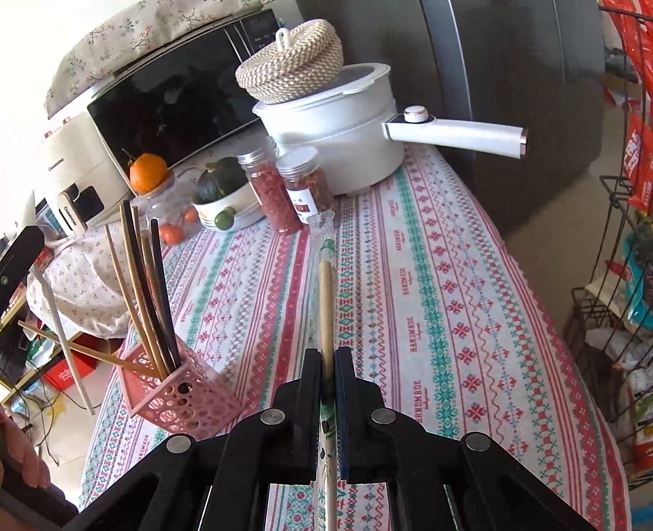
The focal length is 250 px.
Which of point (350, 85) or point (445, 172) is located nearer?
point (350, 85)

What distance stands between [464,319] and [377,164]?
0.947 feet

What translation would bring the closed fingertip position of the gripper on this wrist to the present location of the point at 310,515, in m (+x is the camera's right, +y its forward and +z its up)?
(-0.016, 0.061, -0.162)

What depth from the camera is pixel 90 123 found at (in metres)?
0.51

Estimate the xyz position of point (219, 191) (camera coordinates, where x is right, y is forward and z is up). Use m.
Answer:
(-0.188, 0.487, 0.144)

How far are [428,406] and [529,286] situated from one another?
171 mm

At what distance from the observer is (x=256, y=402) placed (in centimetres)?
28.7

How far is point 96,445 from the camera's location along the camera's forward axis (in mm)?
283

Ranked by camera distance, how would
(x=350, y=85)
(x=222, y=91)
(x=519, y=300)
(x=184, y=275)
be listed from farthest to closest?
(x=222, y=91) > (x=184, y=275) > (x=350, y=85) > (x=519, y=300)

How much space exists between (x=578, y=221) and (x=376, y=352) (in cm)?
84.7

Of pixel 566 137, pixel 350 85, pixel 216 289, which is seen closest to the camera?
pixel 350 85

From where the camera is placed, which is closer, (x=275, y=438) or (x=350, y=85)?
(x=275, y=438)

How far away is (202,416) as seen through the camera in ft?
0.82

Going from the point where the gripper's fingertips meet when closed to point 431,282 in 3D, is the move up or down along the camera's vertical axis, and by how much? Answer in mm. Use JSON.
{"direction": "up", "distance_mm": 28}

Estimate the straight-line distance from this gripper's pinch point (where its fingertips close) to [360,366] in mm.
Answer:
166

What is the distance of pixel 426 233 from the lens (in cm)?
38.3

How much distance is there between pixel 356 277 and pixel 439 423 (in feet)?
0.67

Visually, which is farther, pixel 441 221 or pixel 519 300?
pixel 441 221

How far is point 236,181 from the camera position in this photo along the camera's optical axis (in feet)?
1.64

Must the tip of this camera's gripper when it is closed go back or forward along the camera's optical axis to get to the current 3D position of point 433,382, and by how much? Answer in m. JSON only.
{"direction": "forward", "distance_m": 0.117}

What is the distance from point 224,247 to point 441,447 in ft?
1.64

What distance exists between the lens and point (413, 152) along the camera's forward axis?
0.54m

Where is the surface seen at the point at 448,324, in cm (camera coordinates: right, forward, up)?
(12.1, 28.2, -5.0)

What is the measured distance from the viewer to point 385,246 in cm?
39.0

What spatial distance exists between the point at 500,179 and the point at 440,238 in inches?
14.09

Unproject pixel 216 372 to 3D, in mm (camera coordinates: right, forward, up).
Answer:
(-126, 311, -110)

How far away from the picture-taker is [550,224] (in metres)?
0.70
